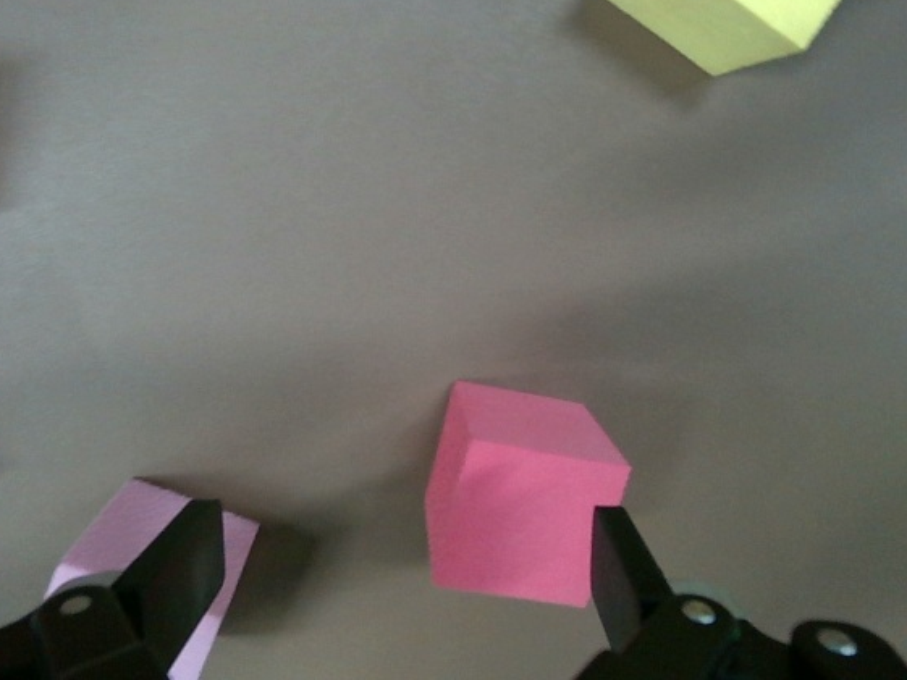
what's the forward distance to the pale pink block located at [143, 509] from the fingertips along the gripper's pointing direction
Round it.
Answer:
3 in.
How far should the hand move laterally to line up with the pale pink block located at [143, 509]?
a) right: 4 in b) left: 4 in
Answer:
b
